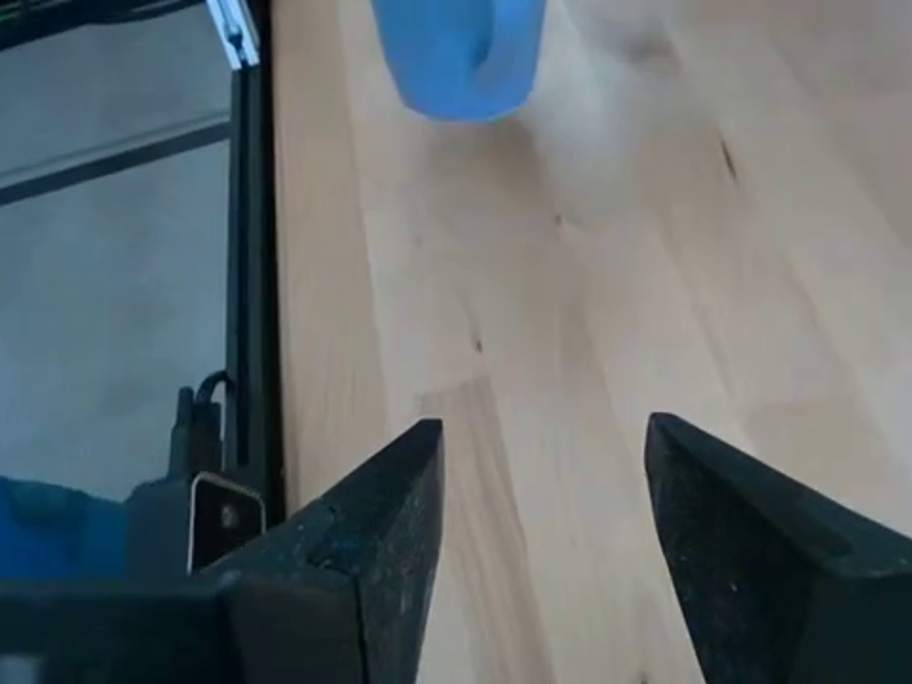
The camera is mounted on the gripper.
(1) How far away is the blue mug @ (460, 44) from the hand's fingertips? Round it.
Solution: 20 centimeters
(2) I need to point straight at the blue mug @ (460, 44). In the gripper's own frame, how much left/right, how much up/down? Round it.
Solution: left 2 centimeters, then up 8 centimeters
